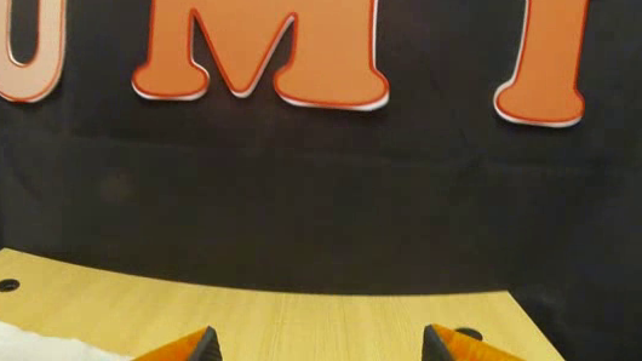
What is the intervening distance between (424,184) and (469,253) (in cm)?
17.5

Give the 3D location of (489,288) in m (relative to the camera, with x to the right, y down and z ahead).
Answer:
(0.318, 0.233, 0.657)

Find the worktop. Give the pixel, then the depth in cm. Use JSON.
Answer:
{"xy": [290, 327], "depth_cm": 56.3}

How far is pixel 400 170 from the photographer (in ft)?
1.794

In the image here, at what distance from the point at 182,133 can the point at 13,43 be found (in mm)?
369

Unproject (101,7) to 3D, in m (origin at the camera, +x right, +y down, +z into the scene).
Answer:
(-0.323, -0.284, 0.449)

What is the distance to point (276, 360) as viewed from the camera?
48.0 centimetres

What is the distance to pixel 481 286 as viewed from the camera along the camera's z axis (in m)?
0.649

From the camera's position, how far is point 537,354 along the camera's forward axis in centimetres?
50.0

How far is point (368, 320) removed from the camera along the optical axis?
599 millimetres

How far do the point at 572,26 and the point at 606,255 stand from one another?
0.516 meters

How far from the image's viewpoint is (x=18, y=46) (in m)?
0.459

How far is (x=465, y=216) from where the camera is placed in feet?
1.903

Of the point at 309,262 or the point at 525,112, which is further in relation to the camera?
the point at 309,262

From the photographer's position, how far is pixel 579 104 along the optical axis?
49.7 cm

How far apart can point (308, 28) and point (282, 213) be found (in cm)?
30.5

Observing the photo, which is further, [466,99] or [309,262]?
[309,262]
